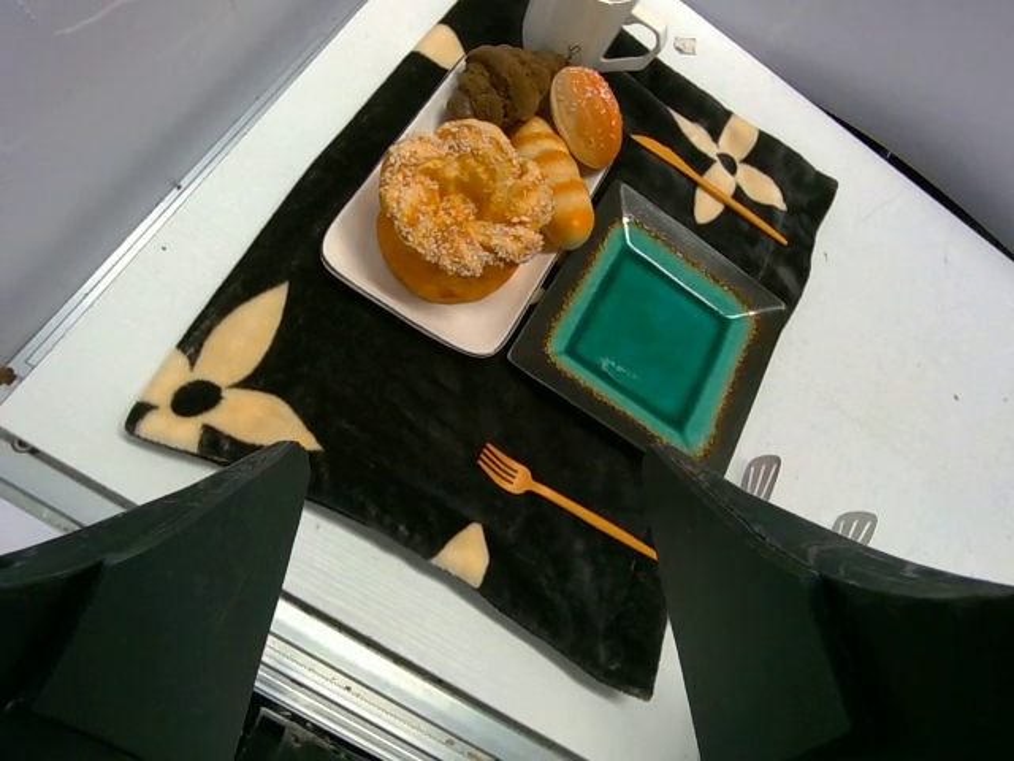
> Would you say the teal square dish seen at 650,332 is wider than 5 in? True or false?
true
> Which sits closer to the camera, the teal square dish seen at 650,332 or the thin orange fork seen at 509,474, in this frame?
thin orange fork
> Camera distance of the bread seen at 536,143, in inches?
19.7
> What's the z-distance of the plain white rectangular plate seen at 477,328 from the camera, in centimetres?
47.5
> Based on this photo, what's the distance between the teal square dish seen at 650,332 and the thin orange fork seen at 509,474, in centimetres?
18.2
